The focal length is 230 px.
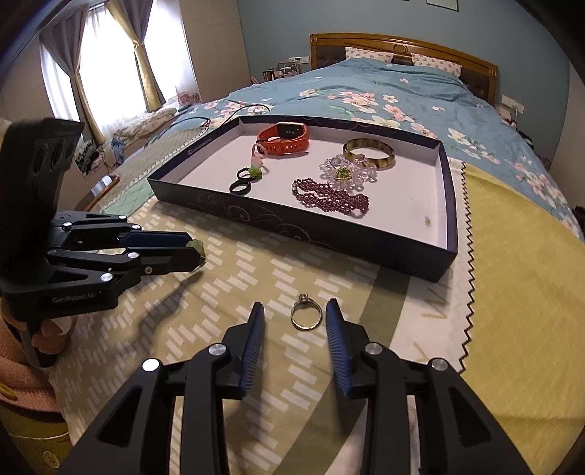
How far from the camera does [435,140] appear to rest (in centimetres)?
20.3

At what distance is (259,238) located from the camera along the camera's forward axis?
171mm

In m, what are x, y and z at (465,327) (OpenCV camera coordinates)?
(0.109, 0.047, 0.106)

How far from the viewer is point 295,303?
5.28 inches

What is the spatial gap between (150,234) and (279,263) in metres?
0.102

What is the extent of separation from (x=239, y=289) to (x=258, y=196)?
3.87 inches

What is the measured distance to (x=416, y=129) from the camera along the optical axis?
0.469m

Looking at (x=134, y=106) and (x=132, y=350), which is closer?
(x=132, y=350)

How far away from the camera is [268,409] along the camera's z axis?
96mm

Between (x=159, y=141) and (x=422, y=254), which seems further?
(x=159, y=141)

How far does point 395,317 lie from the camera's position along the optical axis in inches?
4.71

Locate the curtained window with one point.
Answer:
(106,73)

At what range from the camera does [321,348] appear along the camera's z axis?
115mm

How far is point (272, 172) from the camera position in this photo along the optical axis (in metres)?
0.228

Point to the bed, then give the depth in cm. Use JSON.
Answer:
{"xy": [255, 278], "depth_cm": 14.9}

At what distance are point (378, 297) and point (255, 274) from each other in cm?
8.2

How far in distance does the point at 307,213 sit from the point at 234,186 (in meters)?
0.114

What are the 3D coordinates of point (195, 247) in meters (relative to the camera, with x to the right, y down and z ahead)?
(-0.073, -0.004, 0.156)

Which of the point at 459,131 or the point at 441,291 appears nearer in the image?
the point at 441,291
